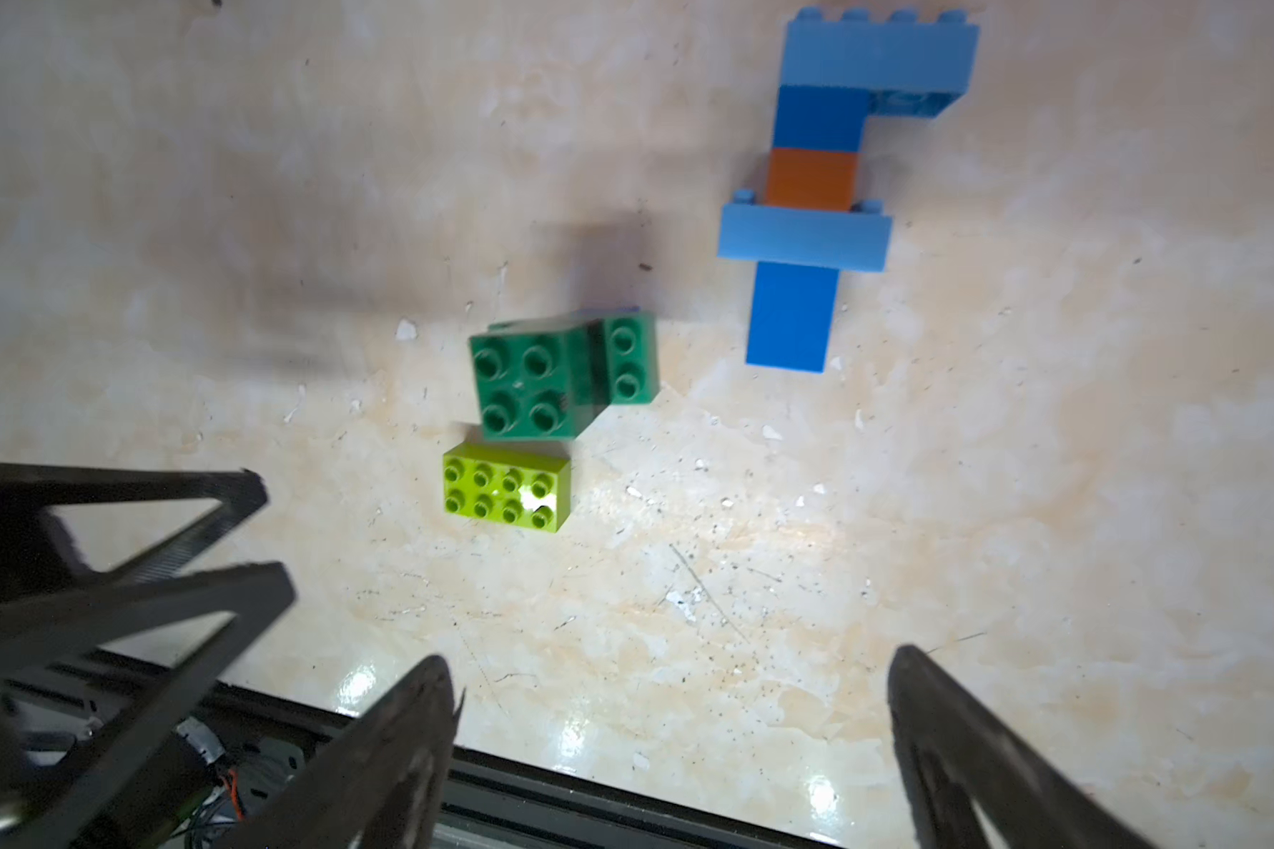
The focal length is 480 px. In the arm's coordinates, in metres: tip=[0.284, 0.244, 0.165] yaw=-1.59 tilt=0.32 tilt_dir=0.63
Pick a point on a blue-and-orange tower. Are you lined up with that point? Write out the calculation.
Blue-and-orange tower: pixel (808, 214)
Spot straight below the gripper: (731, 446)
Error right in the image ≈ 0.028 m
Error up in the image ≈ 0.098 m
Image right, in the arm's axes = (cos(yaw), sin(yaw)) = (cos(-1.59), sin(-1.59)) = (-0.019, -1.000)
Image up, in the arm's axes = (-sin(yaw), cos(yaw)) = (1.000, -0.019)
Move = error right × image right + error up × image up = 0.028 × (-0.019, -1.000) + 0.098 × (1.000, -0.019) = (0.097, -0.030) m
New position = tip + move = (0.284, 0.244) + (0.097, -0.030) = (0.381, 0.214) m
Distance to move = √(0.097² + (-0.030)²) = 0.102 m
Lined up (within 0.02 m)? 0.102 ≥ 0.02, so no
